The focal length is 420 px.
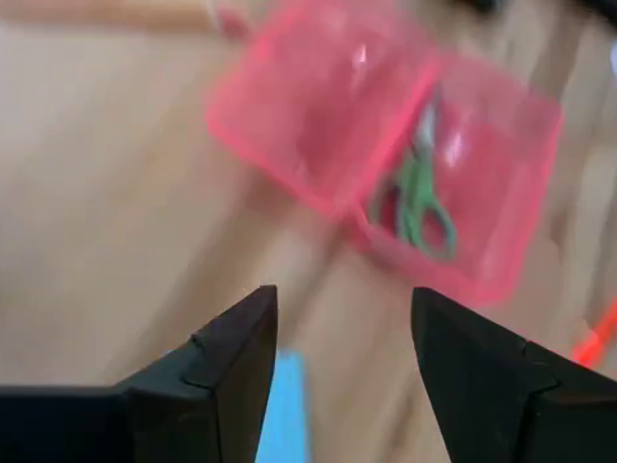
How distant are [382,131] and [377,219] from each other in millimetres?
82

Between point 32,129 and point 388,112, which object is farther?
point 388,112

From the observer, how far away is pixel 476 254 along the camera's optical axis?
341mm

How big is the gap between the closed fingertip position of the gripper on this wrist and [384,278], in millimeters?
208

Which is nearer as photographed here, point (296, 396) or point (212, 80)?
point (296, 396)

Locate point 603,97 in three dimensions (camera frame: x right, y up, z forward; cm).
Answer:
(34.2, 15.6, 47.5)

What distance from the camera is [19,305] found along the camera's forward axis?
0.238 metres

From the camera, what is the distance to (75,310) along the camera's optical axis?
0.245m

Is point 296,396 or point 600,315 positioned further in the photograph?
point 600,315

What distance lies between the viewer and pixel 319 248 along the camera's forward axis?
303 millimetres

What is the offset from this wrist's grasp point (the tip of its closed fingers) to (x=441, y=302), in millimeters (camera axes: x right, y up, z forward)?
(18, 4, -16)

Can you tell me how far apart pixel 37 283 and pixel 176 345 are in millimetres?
88

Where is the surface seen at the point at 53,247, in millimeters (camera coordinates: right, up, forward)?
(-155, -10, 253)

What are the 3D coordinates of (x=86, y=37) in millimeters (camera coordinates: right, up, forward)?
(-161, 141, 304)

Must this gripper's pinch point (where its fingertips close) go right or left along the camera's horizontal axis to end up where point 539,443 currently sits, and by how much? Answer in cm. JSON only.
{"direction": "right", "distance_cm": 2.0}

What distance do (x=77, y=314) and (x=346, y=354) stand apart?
170 millimetres

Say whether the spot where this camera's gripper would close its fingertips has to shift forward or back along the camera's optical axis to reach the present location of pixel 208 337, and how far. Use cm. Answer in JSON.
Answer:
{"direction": "back", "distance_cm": 3.5}

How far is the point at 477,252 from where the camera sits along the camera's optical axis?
0.342 meters

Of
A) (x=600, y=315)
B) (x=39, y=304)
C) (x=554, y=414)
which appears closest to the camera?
(x=554, y=414)

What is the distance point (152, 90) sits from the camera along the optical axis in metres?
0.306

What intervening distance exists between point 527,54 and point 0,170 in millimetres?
502

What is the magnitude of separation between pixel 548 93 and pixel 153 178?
41.4cm

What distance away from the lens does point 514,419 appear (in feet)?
0.203

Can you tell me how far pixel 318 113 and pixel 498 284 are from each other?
20.4 cm

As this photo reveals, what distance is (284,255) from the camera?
0.965ft

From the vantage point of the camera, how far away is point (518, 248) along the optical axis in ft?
1.174

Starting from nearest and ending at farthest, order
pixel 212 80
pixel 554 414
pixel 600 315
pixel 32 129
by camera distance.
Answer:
pixel 554 414 → pixel 32 129 → pixel 212 80 → pixel 600 315
